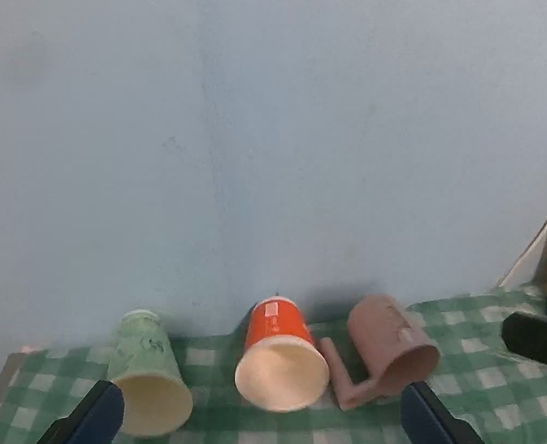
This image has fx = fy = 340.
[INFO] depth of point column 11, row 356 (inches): 14
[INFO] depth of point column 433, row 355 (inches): 11
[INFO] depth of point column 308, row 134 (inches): 13
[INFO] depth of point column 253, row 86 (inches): 12
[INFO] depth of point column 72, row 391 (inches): 12
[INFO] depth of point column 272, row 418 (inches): 11
